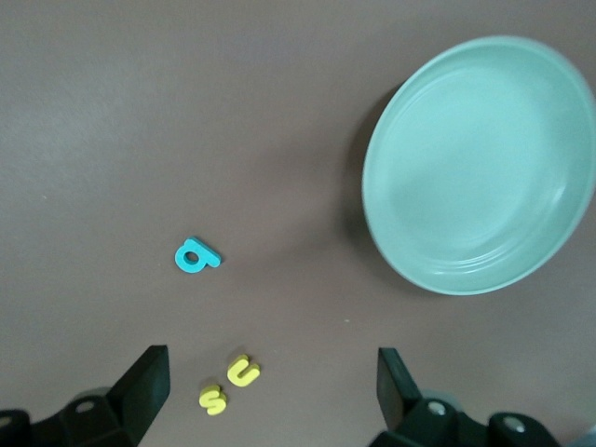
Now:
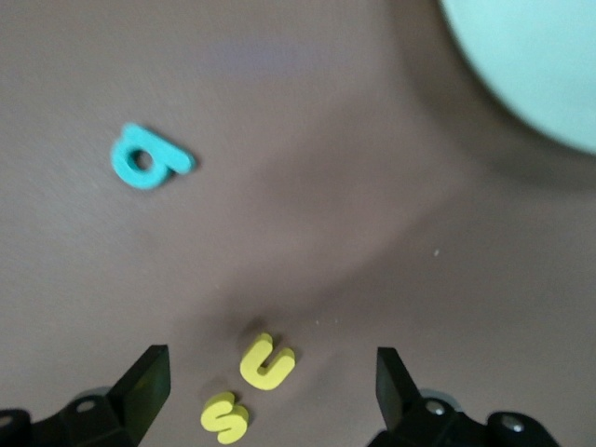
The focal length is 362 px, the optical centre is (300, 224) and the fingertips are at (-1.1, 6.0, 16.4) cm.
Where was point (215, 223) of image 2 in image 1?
[227, 293]
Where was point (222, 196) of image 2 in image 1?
[233, 279]
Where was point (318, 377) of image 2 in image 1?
[271, 381]
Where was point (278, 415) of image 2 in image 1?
[244, 401]
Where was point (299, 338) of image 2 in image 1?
[263, 359]
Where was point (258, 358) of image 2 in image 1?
[239, 368]
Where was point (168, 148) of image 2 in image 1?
[208, 252]
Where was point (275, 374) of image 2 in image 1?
[246, 378]
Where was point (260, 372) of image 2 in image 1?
[238, 376]
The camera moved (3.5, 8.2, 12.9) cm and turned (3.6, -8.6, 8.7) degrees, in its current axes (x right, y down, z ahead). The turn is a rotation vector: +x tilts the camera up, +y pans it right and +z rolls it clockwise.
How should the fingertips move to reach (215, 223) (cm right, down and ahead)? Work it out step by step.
Same point in image 1: (227, 293)
Lens distortion: small
With the camera's turn undone = (227, 293) rotated by (-3.6, 8.6, -8.7) degrees = (294, 322)
Parallax in y = 322 - 223 = 99 px
Pixels from centre = 322 - 224 = 98 px
Depth = (focal length * move down - pixels from centre * move ahead) / parallax = (362 * 8.2 - 98 * 12.9) / 99 = (2968.4 - 1264.2) / 99 = 1704.2 / 99 = 17.2 cm
Right of the camera = (x - centre x) * depth / focal length = (215 - 300) * 17.2 / 362 = -4.0 cm
Down from the camera = (y - centre y) * depth / focal length = (223 - 224) * 17.2 / 362 = 0.0 cm
From the fingertips = (right, down, depth) - fingertips = (-4.0, 0.0, 17.2) - (-1.1, 6.0, 16.4) = (-2.9, -6.0, 0.8) cm
Between the fingers? no
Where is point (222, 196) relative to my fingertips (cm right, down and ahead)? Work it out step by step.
Same point in image 1: (233, 279)
Lens distortion: small
With the camera's turn undone = (233, 279) rotated by (-3.6, 8.6, -8.7) degrees = (298, 307)
Parallax in y = 307 - 196 = 111 px
Pixels from centre = 307 - 224 = 83 px
Depth = (focal length * move down - pixels from centre * move ahead) / parallax = (362 * 8.2 - 83 * 12.9) / 111 = (2968.4 - 1070.7) / 111 = 1897.7 / 111 = 17.1 cm
Right of the camera = (x - centre x) * depth / focal length = (222 - 300) * 17.1 / 362 = -3.7 cm
Down from the camera = (y - centre y) * depth / focal length = (196 - 224) * 17.1 / 362 = -1.3 cm
From the fingertips = (right, down, depth) - fingertips = (-3.7, -1.3, 17.1) - (-1.1, 6.0, 16.4) = (-2.6, -7.3, 0.7) cm
Between the fingers? no
